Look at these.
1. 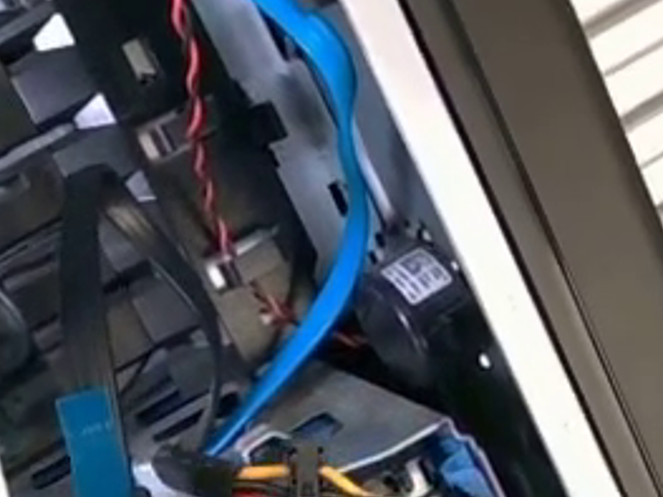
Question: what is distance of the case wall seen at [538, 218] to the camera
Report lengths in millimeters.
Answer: 201 millimetres

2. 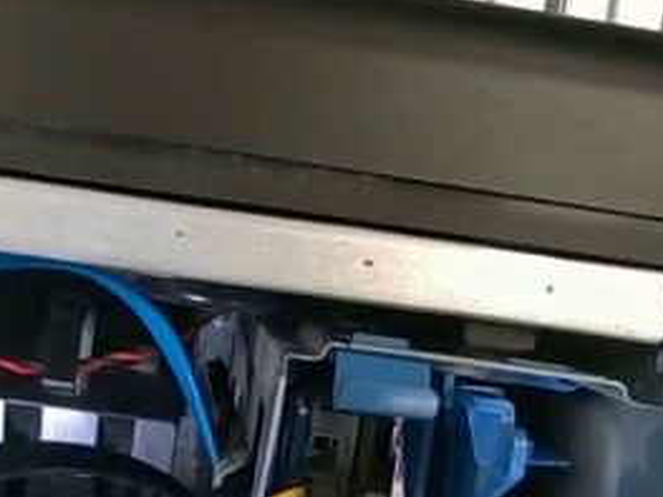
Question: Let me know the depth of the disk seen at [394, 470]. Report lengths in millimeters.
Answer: 173 millimetres

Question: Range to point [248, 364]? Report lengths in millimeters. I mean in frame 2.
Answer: 233 millimetres

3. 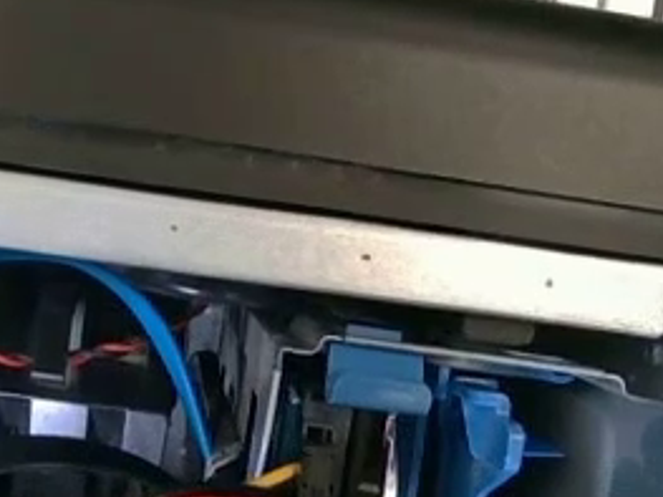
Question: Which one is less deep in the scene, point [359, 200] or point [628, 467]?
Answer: point [359, 200]

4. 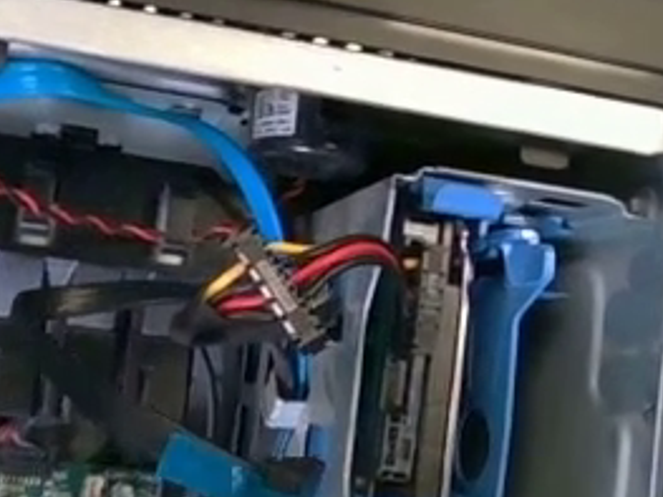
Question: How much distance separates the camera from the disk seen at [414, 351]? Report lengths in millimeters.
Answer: 222 millimetres

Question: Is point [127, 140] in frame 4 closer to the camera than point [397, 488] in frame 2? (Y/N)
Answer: N

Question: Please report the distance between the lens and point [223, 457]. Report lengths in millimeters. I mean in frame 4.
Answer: 171 millimetres

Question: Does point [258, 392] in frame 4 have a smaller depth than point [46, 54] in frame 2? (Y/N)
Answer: N

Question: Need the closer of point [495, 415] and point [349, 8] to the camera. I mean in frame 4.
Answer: point [349, 8]

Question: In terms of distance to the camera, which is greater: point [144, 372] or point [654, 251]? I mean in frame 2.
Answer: point [144, 372]

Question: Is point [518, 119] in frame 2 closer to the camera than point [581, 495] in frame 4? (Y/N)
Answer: Y

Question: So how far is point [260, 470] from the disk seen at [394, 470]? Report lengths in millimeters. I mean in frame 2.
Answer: 23 millimetres

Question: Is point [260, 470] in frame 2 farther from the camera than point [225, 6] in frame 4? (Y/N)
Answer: N

